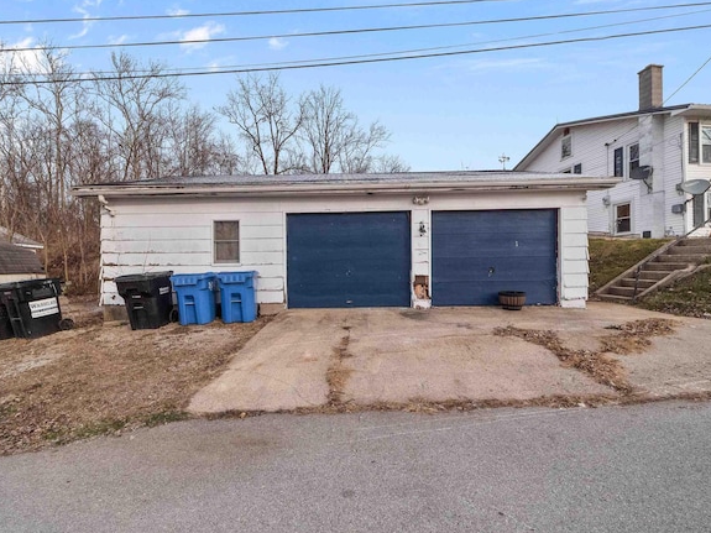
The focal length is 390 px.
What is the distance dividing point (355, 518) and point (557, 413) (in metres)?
2.26

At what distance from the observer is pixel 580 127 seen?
65.5 ft

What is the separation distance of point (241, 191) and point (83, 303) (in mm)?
8031

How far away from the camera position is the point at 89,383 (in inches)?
172

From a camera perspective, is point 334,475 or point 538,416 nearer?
point 334,475

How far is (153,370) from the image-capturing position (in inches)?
190

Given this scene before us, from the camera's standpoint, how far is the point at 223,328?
7271 millimetres

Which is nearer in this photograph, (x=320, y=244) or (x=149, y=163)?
(x=320, y=244)

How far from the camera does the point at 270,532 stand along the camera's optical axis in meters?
2.02

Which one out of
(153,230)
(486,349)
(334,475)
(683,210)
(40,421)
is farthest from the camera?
(683,210)

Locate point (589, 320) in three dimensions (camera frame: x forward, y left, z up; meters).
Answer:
(7.25, -4.19, -0.98)

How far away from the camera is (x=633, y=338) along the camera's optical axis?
19.4ft

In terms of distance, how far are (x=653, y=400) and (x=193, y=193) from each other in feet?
26.4

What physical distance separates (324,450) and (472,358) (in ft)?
9.10

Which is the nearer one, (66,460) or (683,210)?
(66,460)

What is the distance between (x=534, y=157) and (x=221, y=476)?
26850 mm

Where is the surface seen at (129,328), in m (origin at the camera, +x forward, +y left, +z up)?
(7.45, 4.40, -1.20)

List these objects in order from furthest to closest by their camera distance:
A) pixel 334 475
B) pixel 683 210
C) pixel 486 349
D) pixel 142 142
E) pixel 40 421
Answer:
pixel 142 142
pixel 683 210
pixel 486 349
pixel 40 421
pixel 334 475

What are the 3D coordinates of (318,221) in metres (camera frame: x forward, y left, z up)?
(8.71, 0.83, 0.99)

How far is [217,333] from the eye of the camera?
270 inches

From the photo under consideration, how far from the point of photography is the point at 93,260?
58.9ft

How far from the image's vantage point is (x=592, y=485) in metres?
2.43

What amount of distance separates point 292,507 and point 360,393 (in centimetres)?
185
